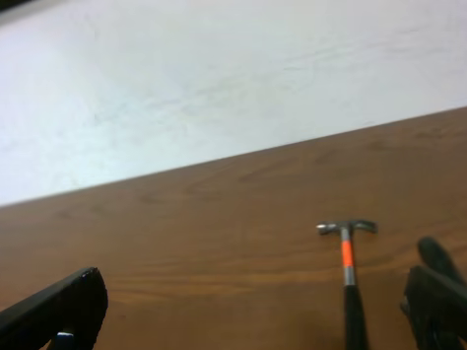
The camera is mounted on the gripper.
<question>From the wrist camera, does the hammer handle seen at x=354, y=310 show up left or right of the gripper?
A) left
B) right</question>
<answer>B)</answer>
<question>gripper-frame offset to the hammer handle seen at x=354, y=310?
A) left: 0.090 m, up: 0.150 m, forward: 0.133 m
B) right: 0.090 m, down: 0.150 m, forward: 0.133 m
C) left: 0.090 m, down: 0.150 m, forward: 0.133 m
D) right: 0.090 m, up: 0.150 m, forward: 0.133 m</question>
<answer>B)</answer>
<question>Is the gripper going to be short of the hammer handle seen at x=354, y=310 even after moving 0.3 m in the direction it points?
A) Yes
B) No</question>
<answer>B)</answer>
